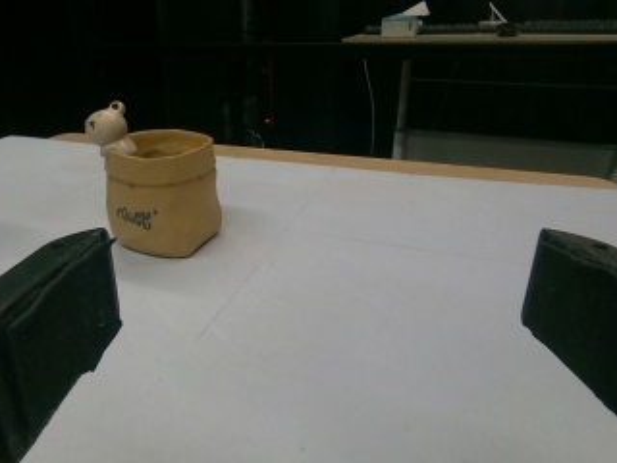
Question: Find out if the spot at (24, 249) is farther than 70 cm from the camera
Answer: No.

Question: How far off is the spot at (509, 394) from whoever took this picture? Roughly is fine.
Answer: Roughly 20 cm.

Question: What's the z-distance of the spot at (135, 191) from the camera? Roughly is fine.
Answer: Roughly 28 cm.

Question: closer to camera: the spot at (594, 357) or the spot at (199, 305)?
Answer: The spot at (594, 357).

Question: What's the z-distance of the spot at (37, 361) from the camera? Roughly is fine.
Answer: Roughly 6 cm.

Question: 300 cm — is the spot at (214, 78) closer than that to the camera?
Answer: Yes.

